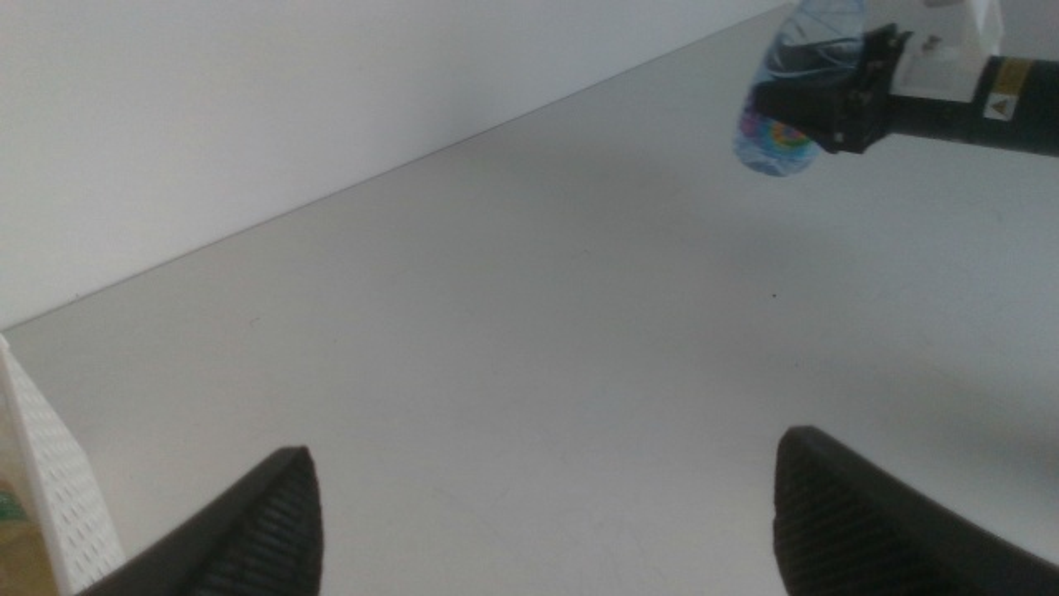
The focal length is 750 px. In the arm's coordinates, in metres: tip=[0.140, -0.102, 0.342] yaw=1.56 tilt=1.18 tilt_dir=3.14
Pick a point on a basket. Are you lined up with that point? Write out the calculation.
Basket: at (50, 482)
Spot straight below the gripper: below the picture
Offset right in the picture ≈ -0.261 m
Offset up in the picture ≈ 0.154 m
Picture right, in the arm's axes = (cos(yaw), sin(yaw)) = (cos(1.56), sin(1.56)) = (0.011, 1.000)
Picture up, in the arm's axes = (-sin(yaw), cos(yaw)) = (-1.000, 0.011)
Move = offset right × picture right + offset up × picture up = -0.261 × (0.011, 1.000) + 0.154 × (-1.000, 0.011) = (-0.157, -0.259) m
Goal = tip + move = (0.140, -0.102) + (-0.157, -0.259) = (-0.017, -0.361) m
Length of the move = √((-0.157)² + (-0.259)²) = 0.303 m
Lined up (within 0.02 m)? 0.303 ≥ 0.02, so no
